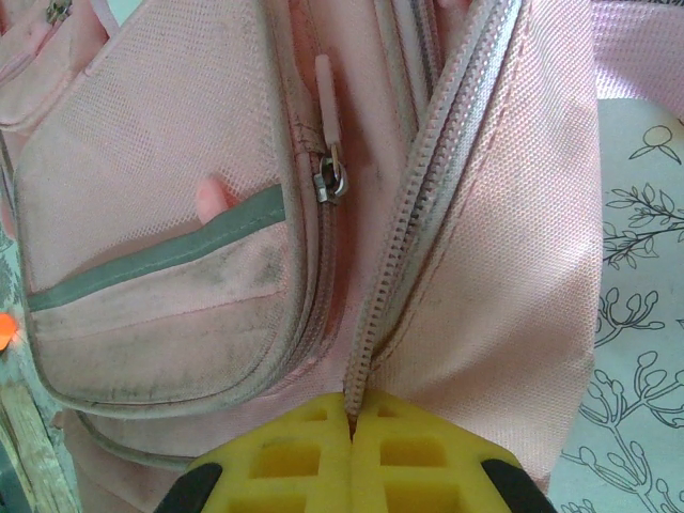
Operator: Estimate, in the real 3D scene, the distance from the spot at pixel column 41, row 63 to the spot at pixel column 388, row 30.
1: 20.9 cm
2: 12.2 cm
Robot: 1
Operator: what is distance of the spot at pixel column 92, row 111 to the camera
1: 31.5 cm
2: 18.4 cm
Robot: 2
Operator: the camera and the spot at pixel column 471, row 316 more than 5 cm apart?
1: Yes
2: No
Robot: 1
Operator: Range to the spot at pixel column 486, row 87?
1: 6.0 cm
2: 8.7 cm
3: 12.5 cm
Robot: 2
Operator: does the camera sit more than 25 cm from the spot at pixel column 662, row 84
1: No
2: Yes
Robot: 1
